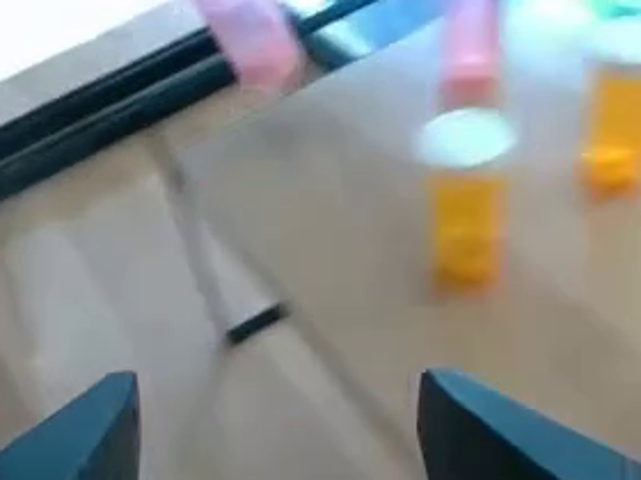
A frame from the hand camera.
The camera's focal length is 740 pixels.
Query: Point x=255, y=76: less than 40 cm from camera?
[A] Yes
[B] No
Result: [A] Yes
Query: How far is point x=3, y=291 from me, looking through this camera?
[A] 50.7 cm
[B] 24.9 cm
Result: [A] 50.7 cm
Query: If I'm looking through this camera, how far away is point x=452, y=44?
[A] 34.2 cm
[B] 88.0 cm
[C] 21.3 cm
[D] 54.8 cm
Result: [A] 34.2 cm
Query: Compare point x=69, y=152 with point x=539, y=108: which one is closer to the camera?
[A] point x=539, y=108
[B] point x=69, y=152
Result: [A] point x=539, y=108
